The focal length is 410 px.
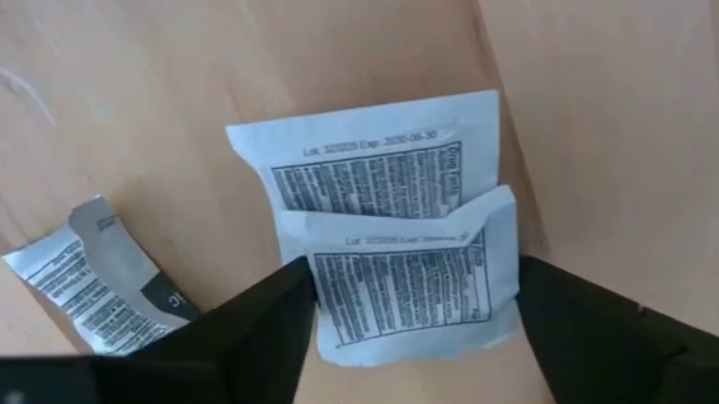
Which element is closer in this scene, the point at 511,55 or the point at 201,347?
the point at 201,347

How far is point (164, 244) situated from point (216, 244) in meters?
0.014

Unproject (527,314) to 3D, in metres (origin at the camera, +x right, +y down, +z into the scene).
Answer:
(0.041, 0.027, 0.097)

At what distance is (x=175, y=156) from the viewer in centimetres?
10.3

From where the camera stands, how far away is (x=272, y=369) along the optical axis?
7.6 cm

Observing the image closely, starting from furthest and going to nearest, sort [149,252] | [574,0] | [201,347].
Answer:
[149,252] → [574,0] → [201,347]

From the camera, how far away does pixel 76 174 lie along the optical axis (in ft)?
0.348

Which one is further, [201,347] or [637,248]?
[637,248]

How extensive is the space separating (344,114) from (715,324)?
119 millimetres

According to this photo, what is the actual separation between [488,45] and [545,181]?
35 millimetres

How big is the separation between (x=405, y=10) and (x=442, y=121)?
2.6 centimetres

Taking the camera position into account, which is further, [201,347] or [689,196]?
[689,196]

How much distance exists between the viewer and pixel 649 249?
0.103m

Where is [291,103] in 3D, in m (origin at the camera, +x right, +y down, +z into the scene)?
(-0.016, -0.023, 0.096)

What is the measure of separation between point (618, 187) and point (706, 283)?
4.1 centimetres

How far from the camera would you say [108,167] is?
105 mm

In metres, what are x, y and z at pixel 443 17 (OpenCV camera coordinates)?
(0.018, -0.040, 0.088)

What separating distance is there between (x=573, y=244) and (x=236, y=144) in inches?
3.45

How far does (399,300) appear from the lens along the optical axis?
0.098 meters

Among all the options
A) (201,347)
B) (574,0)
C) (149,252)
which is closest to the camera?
(201,347)

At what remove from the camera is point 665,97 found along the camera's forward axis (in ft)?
0.296

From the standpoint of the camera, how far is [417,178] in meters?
0.090

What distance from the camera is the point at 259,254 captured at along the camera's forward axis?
0.110 meters
